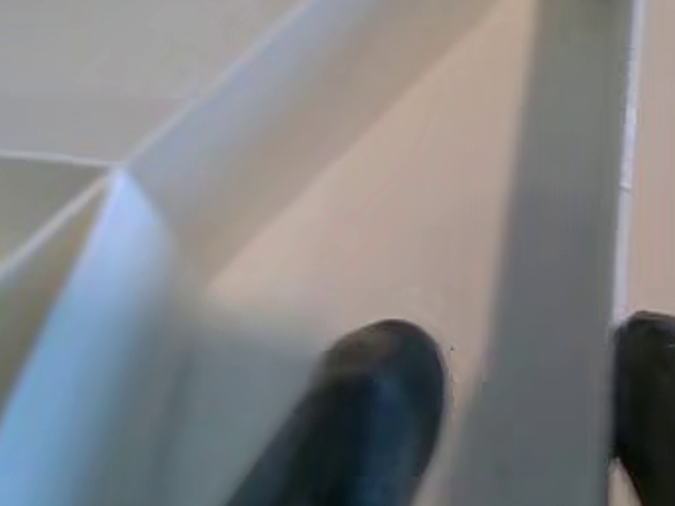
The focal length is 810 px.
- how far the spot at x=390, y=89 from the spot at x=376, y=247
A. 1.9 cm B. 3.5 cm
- B.
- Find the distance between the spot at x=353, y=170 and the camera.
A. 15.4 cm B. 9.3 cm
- A.
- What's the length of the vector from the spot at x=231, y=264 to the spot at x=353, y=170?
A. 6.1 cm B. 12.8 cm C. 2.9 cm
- C.
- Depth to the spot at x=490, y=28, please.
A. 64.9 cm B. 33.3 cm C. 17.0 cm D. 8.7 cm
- C.
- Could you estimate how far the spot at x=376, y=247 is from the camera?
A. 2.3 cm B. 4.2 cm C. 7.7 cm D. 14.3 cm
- D.
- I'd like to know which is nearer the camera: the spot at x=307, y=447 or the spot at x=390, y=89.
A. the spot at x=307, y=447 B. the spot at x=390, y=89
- A.
